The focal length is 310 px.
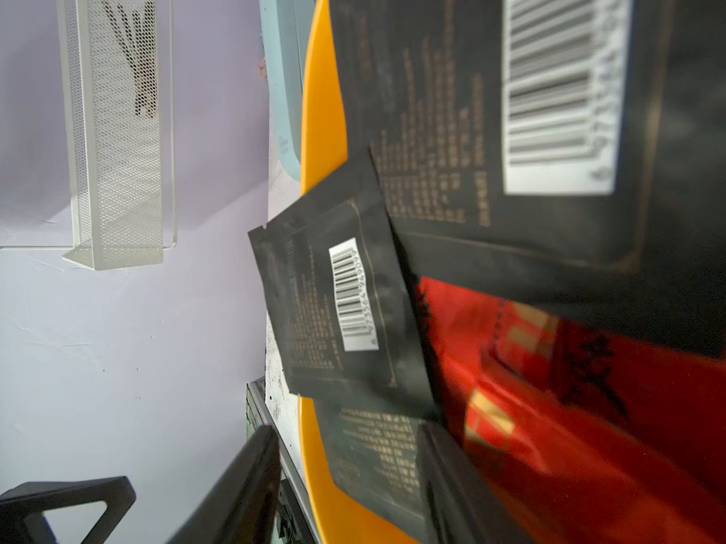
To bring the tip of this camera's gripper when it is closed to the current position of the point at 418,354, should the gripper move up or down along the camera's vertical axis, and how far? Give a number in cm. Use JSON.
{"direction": "up", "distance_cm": 2.7}

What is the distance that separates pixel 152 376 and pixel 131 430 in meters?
0.090

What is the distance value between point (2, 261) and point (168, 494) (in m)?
0.439

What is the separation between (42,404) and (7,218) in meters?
0.247

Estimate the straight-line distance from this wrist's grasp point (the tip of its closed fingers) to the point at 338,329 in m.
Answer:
0.034

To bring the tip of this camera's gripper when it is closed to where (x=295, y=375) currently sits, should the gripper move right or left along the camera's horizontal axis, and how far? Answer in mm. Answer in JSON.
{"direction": "left", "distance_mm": 27}

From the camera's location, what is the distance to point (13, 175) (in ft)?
1.137

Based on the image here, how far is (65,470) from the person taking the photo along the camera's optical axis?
0.446m

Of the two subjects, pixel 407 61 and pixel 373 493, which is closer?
pixel 407 61

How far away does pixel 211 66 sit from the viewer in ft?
1.461

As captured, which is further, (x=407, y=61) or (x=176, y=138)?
(x=176, y=138)

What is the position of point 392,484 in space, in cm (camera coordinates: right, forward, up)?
(1.0, 11.5, -7.3)

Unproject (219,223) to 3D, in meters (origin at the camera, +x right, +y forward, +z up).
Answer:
(-0.239, 0.493, 0.075)

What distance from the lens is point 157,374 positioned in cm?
48.9

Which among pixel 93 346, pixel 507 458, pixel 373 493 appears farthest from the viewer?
pixel 93 346

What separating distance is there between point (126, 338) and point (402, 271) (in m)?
0.534

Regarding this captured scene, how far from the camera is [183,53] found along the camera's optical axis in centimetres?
42.4

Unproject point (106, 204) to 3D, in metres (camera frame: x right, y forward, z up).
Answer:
(-0.257, 0.289, 0.063)

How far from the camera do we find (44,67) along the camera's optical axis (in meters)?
0.346

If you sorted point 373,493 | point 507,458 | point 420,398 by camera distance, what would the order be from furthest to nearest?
1. point 373,493
2. point 420,398
3. point 507,458

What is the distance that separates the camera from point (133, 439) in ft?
1.607

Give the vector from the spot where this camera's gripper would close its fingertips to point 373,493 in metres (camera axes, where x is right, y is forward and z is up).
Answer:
(0.009, 0.029, -0.034)

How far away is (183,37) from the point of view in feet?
1.381

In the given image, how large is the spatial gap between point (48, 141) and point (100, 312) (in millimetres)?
220

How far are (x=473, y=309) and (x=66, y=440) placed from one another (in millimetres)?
639

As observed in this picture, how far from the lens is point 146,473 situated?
51.2 centimetres

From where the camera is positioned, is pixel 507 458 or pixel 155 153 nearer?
pixel 507 458
